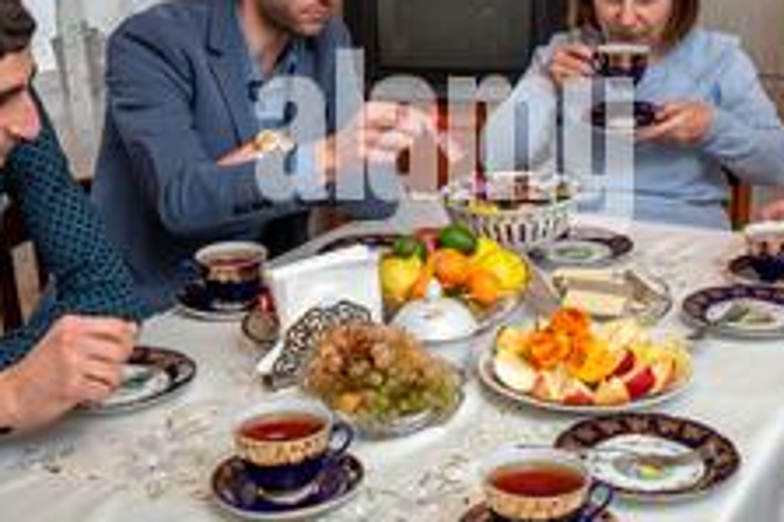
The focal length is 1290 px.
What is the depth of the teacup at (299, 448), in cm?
113.2
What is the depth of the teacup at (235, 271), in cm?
164.4
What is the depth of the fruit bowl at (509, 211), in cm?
178.0
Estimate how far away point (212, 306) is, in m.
1.642
